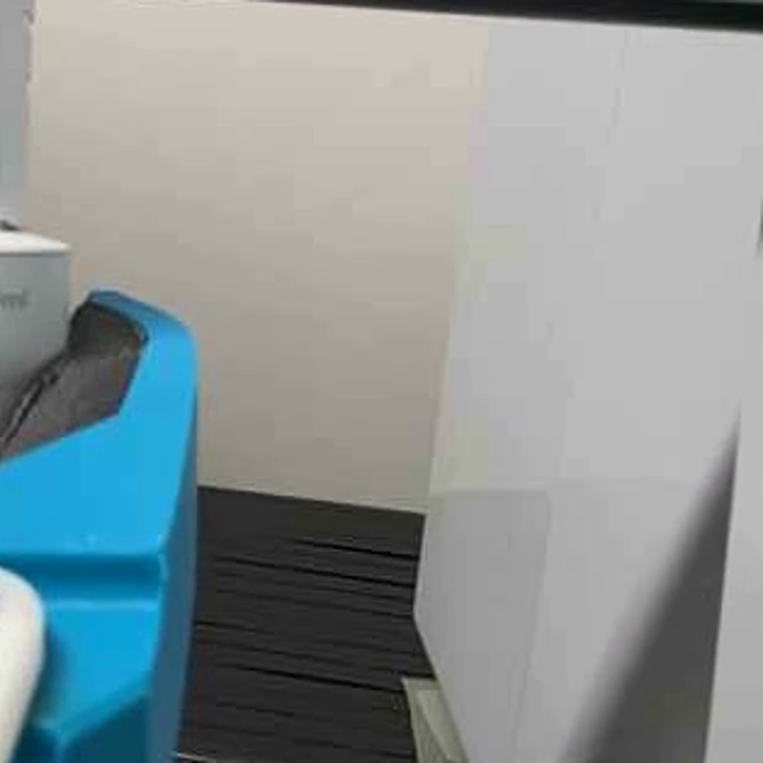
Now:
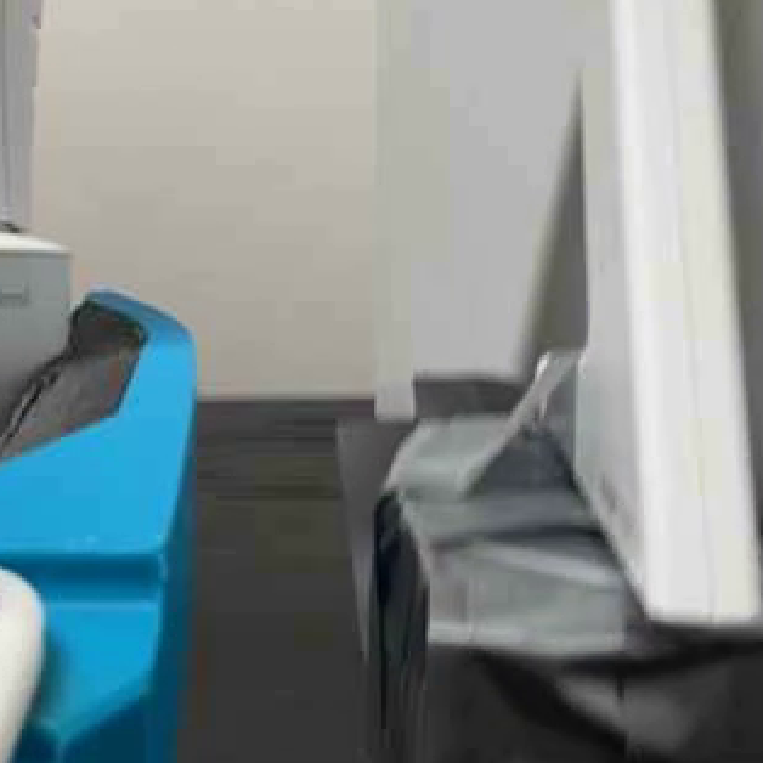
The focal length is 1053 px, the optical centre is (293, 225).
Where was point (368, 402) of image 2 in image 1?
[417, 521]
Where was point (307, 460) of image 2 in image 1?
[339, 617]
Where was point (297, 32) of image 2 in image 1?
[391, 73]
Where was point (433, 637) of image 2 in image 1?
out of view
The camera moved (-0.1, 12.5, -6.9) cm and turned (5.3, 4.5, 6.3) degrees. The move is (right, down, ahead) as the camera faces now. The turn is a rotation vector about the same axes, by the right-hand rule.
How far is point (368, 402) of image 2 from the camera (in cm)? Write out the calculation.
In image 1: (417, 521)
Lens distortion: small
With the camera's turn undone = (417, 521) rotated by (-5.3, -4.5, -6.3) degrees = (374, 615)
Shift in y = 615 - 402 = 213 px
Pixels from centre = 615 - 225 = 390 px
Depth = (focal length · move down - pixels from centre · move ahead) / shift = (1053 · 12.5 - 390 · (-6.9)) / 213 = (13162.5 - (-2691)) / 213 = 15853.5 / 213 = 74.4 cm
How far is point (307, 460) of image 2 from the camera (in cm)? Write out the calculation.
In image 1: (339, 617)
Lens distortion: small
With the camera's turn undone = (339, 617) rotated by (-5.3, -4.5, -6.3) degrees = (306, 728)
Shift in y = 728 - 460 = 268 px
Pixels from centre = 728 - 225 = 503 px
Depth = (focal length · move down - pixels from centre · move ahead) / shift = (1053 · 12.5 - 503 · (-6.9)) / 268 = (13162.5 - (-3470.7)) / 268 = 16633.2 / 268 = 62.1 cm
